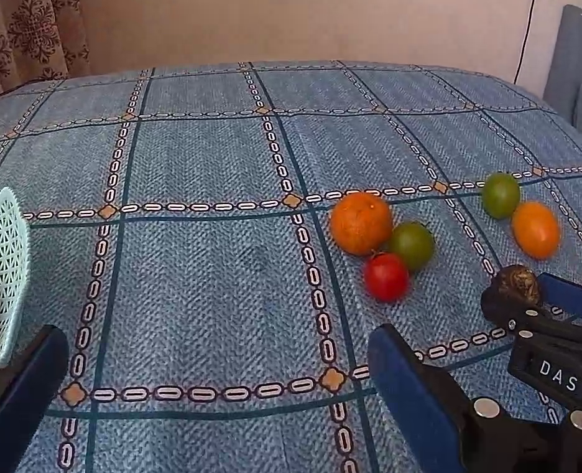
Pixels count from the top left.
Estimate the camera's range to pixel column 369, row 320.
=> About 20.6 centimetres
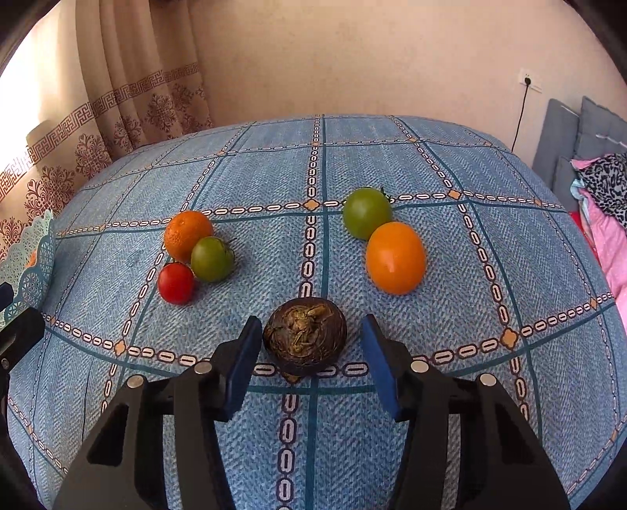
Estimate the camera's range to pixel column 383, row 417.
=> About 9.3 centimetres
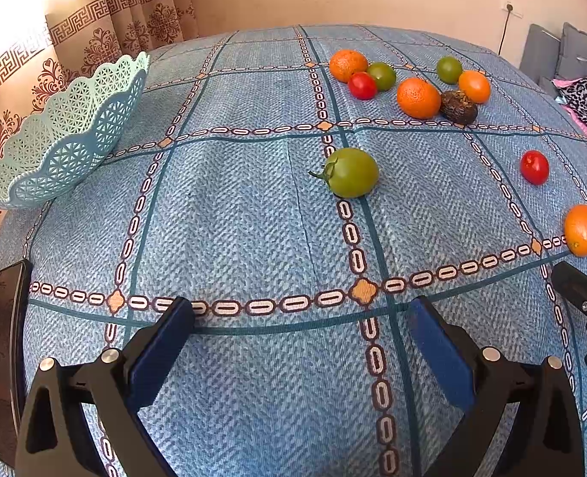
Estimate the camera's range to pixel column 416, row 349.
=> About 9.9 centimetres
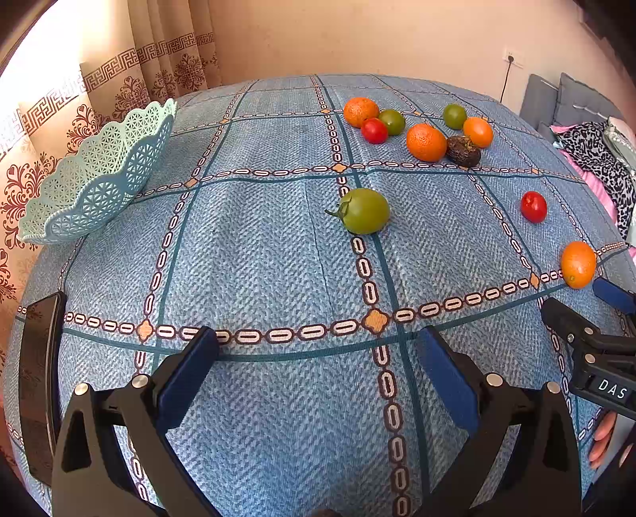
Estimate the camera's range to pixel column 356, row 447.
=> About 8.2 centimetres
